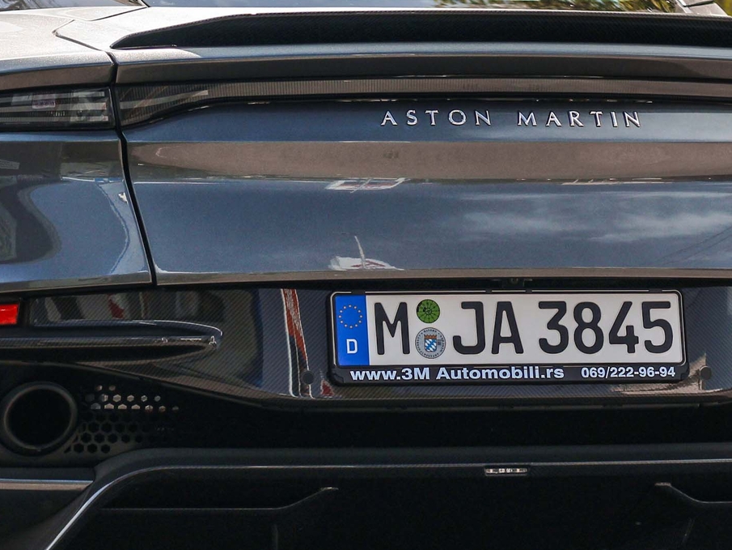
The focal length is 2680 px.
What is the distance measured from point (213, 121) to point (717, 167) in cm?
91

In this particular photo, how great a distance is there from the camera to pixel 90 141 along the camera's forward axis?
4.45m

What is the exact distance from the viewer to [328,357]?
4.48m

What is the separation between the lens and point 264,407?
4.46 meters

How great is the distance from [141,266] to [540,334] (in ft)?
2.29

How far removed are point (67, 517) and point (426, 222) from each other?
77 centimetres

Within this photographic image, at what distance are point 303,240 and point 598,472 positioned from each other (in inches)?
25.6

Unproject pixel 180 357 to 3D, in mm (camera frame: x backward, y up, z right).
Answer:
(-4431, -136, -306)

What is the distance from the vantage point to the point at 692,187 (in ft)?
15.4

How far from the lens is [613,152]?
15.2 feet

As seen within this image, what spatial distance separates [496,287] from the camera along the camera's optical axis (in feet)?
14.9

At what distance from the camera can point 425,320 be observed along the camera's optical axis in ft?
14.8

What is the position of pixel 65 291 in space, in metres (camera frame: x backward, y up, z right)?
(-4.41, -0.03, -0.49)

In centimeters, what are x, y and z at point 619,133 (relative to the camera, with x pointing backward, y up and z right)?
(-464, 24, 44)

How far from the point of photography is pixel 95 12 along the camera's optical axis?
4801 millimetres

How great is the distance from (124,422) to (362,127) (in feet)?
2.08

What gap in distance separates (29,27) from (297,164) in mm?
592

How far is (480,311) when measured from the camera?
455cm
